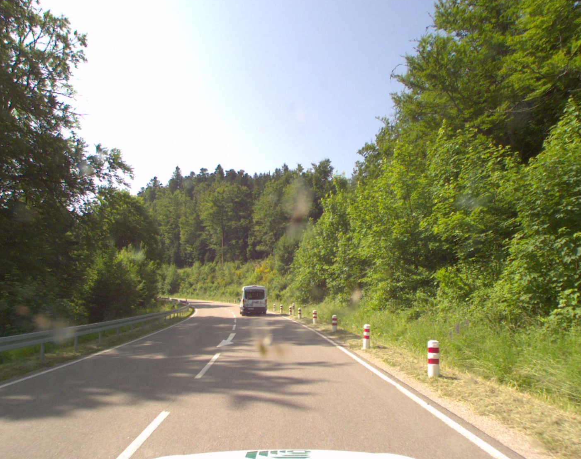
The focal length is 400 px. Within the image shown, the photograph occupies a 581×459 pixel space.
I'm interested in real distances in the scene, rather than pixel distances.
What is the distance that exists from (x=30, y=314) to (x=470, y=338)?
1500 centimetres

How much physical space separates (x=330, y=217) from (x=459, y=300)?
20409 millimetres

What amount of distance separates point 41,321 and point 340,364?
39.1 feet

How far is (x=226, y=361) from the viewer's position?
31.1 ft

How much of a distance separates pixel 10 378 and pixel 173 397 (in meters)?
4.40

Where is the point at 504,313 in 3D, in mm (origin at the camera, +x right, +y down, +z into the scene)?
(5211, 2042, 9866)

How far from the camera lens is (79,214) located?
33248 mm

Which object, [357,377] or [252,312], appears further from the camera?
[252,312]

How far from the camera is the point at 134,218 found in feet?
223

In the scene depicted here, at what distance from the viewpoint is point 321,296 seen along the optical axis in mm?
34726

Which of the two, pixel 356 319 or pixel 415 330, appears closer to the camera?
pixel 415 330

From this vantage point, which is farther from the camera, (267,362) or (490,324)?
(490,324)

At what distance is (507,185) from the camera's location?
9.81m

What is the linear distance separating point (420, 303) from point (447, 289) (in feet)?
3.66

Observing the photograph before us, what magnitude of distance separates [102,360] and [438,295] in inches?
461

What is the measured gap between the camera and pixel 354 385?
6824 mm

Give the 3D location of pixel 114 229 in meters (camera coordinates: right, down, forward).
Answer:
(-25.95, 0.09, 58.83)

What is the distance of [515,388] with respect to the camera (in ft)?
22.1

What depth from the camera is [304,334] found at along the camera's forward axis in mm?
16331

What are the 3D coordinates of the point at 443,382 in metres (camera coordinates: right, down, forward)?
(2.61, 2.58, 6.68)

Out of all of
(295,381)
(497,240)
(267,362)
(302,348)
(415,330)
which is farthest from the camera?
(497,240)

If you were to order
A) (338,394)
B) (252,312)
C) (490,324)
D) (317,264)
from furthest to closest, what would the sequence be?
(317,264) → (252,312) → (490,324) → (338,394)

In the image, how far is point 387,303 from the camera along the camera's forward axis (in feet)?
61.9
